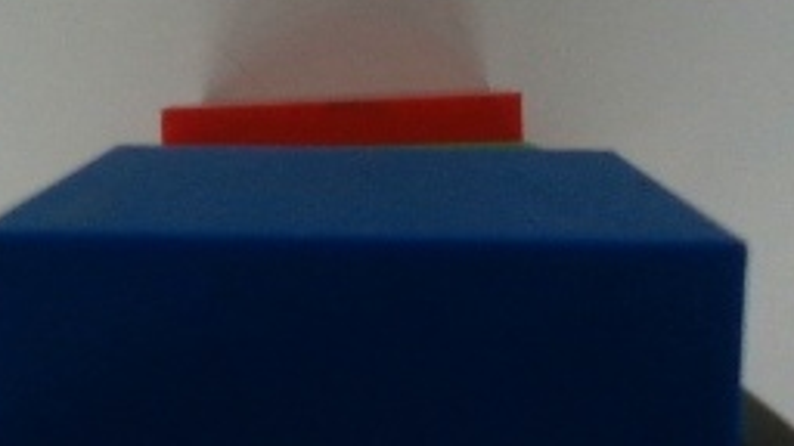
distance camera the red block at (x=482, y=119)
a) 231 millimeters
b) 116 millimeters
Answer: a)
